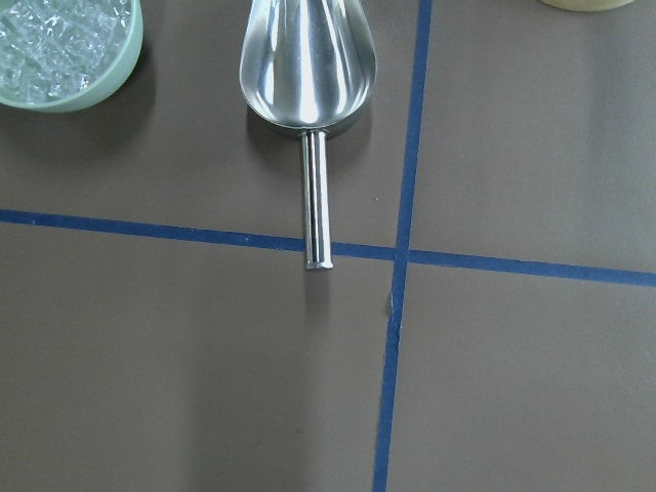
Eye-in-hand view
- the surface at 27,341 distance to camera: 0.365 meters.
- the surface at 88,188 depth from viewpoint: 0.373 meters.
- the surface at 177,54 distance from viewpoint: 0.379 meters.
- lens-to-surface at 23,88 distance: 0.339 meters.
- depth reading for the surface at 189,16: 0.381 meters.
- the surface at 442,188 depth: 0.364 meters.
